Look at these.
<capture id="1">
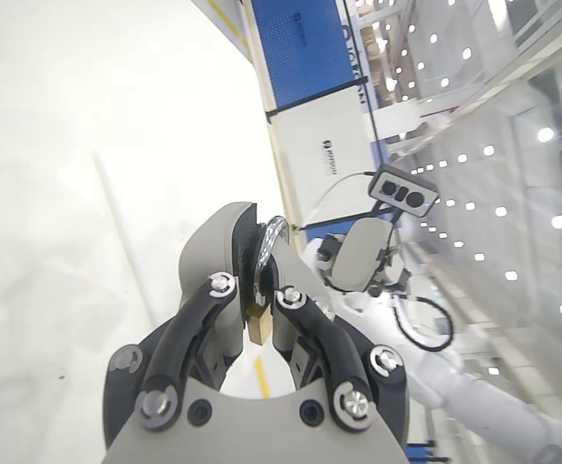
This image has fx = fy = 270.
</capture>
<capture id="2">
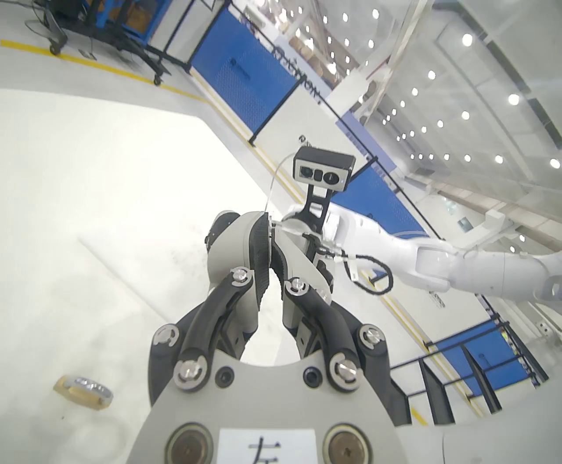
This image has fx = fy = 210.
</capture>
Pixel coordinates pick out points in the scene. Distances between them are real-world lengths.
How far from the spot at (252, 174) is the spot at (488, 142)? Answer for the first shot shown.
Approximately 6106 mm.
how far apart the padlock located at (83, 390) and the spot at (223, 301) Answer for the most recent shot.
I'd say 182 mm.
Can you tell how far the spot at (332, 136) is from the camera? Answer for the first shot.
Depth: 2939 mm.
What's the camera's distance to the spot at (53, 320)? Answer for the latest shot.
Looks like 184 mm.
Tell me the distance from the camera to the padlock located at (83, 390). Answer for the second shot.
Its depth is about 153 mm.
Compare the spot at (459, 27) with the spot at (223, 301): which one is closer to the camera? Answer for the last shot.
The spot at (223, 301), it seems.
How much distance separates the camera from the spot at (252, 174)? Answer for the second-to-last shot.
The camera is 536 mm from the spot at (252, 174).
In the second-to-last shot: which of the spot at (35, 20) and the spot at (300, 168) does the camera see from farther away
The spot at (300, 168), by depth.
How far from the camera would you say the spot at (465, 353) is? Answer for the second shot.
Around 1494 mm.
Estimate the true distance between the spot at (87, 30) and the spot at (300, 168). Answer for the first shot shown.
Estimated: 3002 mm.
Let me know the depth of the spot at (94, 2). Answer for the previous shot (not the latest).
213 mm from the camera.
